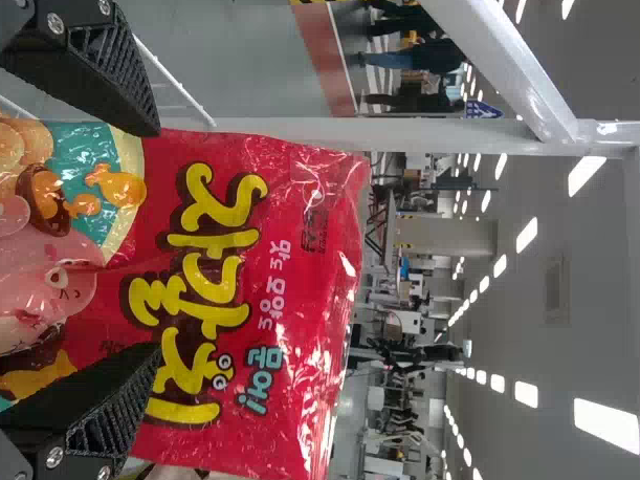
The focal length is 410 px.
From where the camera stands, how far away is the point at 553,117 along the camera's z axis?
19.2cm

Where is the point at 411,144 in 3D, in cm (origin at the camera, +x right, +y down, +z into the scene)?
(5.2, -5.5, 23.7)

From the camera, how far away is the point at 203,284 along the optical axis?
0.614ft

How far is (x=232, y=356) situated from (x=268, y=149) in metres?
0.10

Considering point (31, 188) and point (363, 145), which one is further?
point (363, 145)

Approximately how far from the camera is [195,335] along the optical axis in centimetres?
18.8

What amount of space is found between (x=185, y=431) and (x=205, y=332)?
0.141ft

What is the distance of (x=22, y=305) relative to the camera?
17.4cm

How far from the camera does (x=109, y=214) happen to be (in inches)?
7.54

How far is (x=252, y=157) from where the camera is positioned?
0.21m

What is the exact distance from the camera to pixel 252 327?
0.19 meters

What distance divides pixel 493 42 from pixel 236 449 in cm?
19.8

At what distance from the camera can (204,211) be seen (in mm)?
200

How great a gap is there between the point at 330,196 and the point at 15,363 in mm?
162

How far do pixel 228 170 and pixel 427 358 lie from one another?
3.97 m

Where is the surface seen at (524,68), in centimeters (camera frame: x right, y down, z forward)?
(8.3, -7.0, 16.5)

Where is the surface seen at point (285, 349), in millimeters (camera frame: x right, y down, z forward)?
(-16, 50, 188)

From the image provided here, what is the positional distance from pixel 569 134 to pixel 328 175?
123 millimetres

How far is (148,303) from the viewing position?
7.33 inches

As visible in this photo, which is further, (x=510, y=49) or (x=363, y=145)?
(x=363, y=145)
